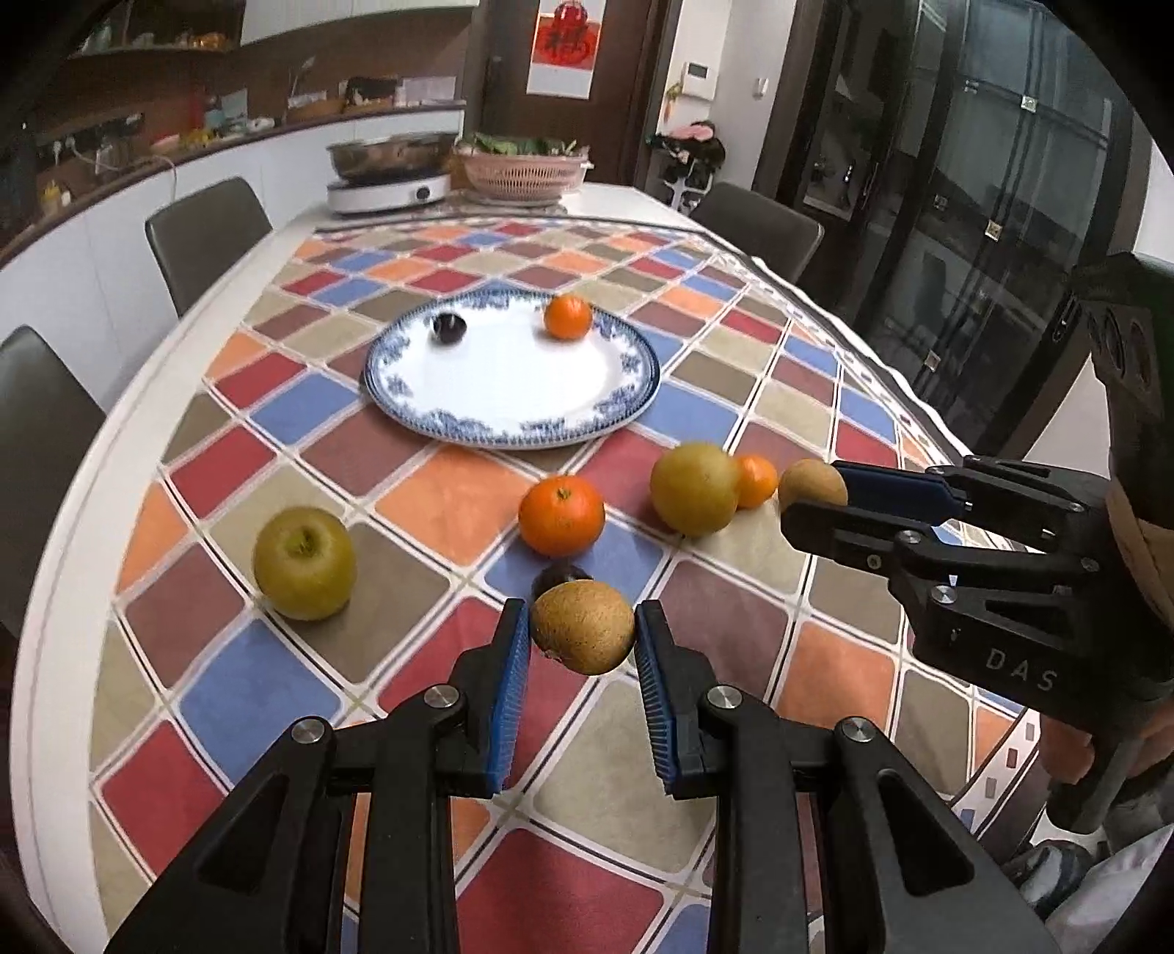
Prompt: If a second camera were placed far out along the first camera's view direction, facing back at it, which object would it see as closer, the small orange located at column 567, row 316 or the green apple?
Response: The small orange.

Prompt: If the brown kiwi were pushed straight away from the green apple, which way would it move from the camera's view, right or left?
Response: Right.

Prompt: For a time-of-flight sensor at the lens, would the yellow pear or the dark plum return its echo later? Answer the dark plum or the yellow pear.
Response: The dark plum.

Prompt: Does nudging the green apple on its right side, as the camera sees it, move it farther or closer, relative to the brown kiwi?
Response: Farther.

